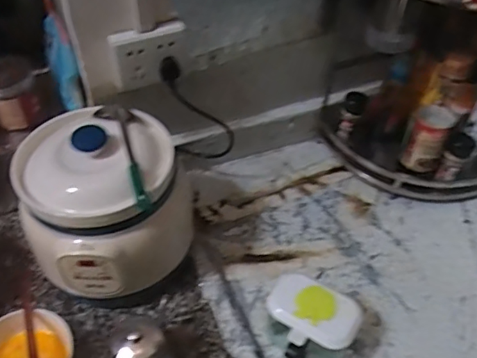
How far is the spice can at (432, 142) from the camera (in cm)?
85.6
